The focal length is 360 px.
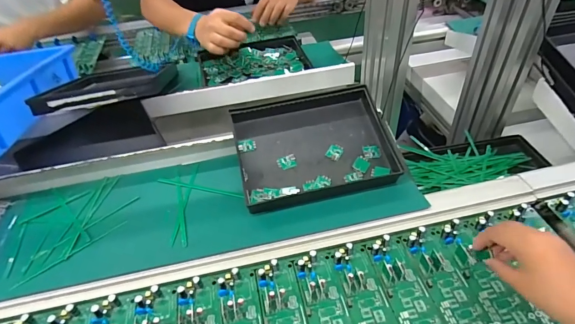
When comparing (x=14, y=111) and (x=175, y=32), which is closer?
(x=14, y=111)

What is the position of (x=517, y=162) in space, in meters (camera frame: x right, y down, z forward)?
(0.433, 0.000, 0.679)

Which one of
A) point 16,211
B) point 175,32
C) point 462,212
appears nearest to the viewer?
point 462,212

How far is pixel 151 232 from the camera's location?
490 mm

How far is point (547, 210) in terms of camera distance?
0.494m

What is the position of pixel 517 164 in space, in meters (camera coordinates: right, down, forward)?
(0.435, 0.004, 0.680)

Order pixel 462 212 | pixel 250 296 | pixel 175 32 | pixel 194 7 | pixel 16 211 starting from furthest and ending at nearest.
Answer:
pixel 194 7 > pixel 175 32 > pixel 16 211 > pixel 462 212 > pixel 250 296

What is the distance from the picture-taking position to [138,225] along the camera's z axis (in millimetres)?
503

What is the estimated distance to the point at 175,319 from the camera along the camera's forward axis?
1.358 feet

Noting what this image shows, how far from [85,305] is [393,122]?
54.2 cm

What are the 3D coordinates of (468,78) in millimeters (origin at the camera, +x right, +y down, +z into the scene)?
(390, -180, 776)

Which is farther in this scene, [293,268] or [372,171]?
[372,171]

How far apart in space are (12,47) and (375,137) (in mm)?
823

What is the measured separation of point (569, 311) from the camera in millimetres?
312

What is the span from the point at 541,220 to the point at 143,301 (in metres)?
0.508

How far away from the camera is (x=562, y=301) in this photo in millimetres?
318

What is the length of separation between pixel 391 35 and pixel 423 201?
254mm

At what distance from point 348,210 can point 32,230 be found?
44.8 cm

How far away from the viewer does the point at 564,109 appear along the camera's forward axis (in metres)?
0.602

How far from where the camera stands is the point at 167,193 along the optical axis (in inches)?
21.45

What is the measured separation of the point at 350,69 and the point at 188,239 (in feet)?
1.520

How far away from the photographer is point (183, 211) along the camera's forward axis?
1.698ft

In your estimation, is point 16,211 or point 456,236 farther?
point 16,211
